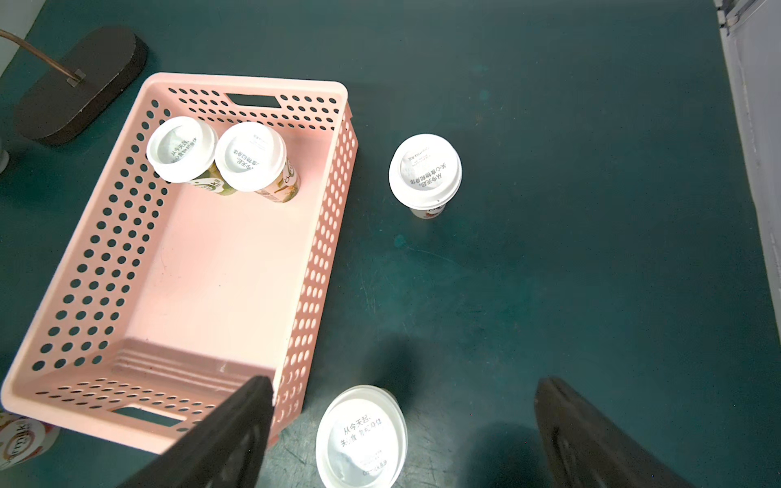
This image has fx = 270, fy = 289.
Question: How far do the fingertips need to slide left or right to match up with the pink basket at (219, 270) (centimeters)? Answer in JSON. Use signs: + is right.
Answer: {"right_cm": -22.5}

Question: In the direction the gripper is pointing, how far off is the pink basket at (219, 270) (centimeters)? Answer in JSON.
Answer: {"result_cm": 22.6}

